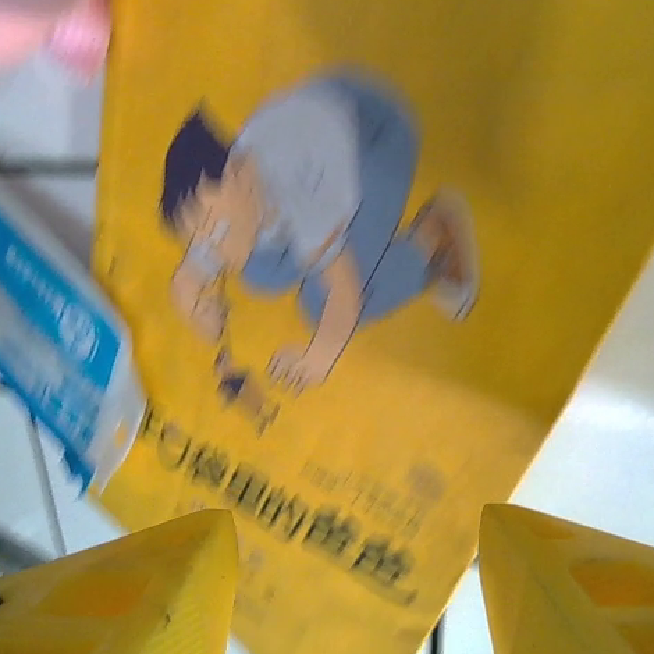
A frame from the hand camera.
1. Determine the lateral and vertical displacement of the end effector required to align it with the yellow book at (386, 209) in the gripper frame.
It's 0.007 meters right and 0.043 meters up in the gripper's frame.
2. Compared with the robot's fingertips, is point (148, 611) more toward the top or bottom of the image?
Point (148, 611) is nearer the bottom of the image than the robot's fingertips.
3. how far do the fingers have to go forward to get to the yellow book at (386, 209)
Around 0.050 meters to go.
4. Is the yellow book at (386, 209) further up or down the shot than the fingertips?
In the shot, the yellow book at (386, 209) appears further up.
